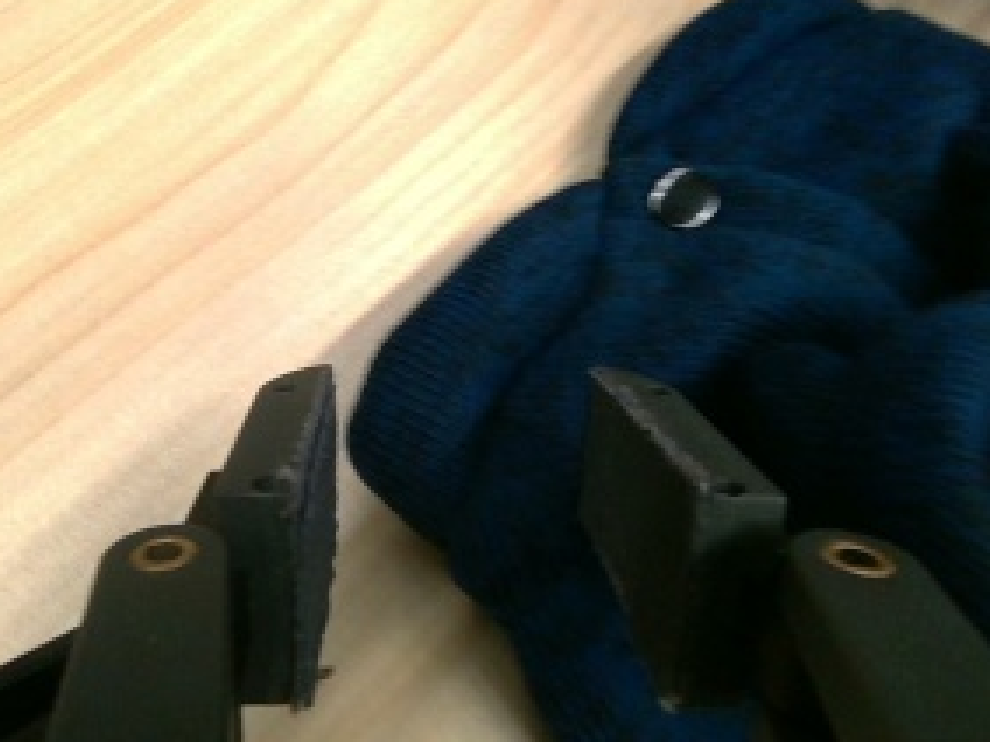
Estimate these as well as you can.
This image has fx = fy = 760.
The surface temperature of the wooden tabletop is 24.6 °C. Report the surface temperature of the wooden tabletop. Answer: 24.6 °C
Does the small metal snap at pixel [683, 197] fit in 30 millimeters of space side to side? Reply YES or NO. Answer: YES
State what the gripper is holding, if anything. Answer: The gripper's jaws are open and do not appear to be holding anything.
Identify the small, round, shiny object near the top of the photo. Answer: It looks like a metal snap or button on the fabric.
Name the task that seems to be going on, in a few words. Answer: Reaching to grasp a piece of fabric
